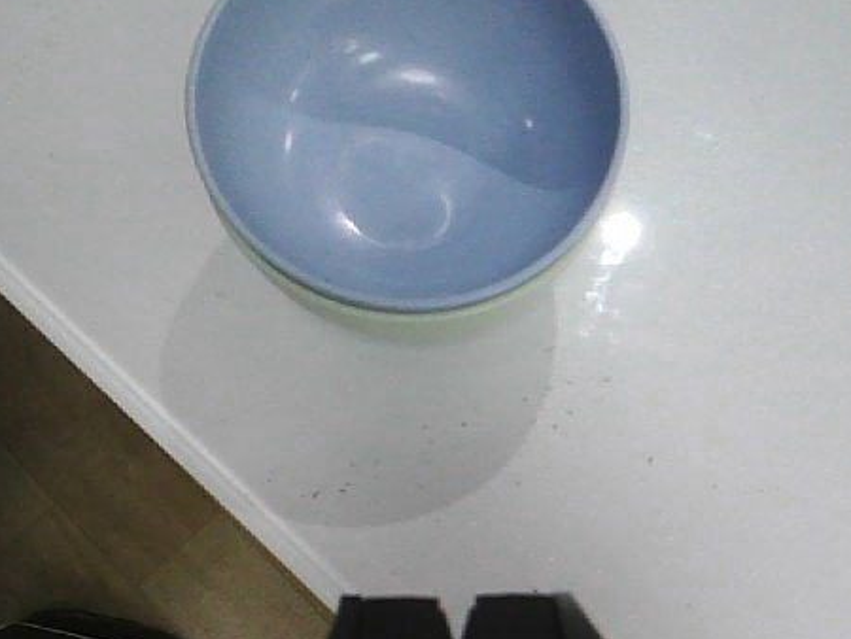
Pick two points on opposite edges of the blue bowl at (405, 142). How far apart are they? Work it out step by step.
Actual span: about 12.9 cm
Edge pixels: (193, 147), (619, 147)
Span in the image = 619 - 193 = 426 px
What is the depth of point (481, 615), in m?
0.107
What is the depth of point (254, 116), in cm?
31.0
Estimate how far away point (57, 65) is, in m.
0.378
